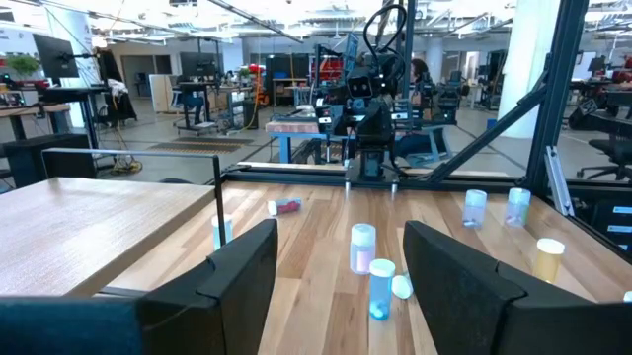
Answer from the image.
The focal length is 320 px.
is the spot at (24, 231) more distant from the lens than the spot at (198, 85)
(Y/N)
N
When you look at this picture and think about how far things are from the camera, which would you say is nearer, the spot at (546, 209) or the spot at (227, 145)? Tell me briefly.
Looks like the spot at (546, 209).
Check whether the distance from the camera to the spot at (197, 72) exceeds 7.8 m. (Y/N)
N
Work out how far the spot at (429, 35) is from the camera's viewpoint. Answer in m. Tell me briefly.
It's 4.16 m away.
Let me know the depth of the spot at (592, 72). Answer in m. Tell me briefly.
3.93 m, roughly.
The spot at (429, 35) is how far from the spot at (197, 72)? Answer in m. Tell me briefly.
Roughly 3.21 m.
